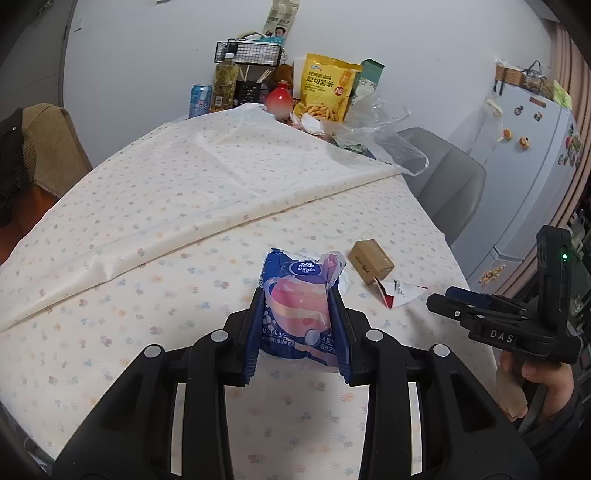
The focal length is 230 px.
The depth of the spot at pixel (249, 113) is 46 cm.
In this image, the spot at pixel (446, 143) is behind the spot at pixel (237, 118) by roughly 25 cm.
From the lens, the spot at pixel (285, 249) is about 26 cm away.
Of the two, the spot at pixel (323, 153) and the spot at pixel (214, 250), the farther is the spot at pixel (323, 153).
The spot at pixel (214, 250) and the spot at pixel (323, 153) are 40 cm apart.
